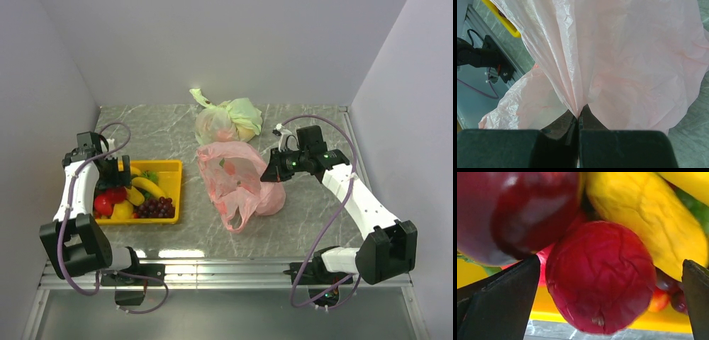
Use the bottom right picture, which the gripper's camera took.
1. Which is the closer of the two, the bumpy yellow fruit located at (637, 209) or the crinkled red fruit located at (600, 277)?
the crinkled red fruit
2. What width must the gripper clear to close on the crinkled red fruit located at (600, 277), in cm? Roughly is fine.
6 cm
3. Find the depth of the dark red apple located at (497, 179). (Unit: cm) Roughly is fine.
10 cm
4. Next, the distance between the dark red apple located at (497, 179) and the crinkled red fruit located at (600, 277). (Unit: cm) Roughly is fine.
7 cm
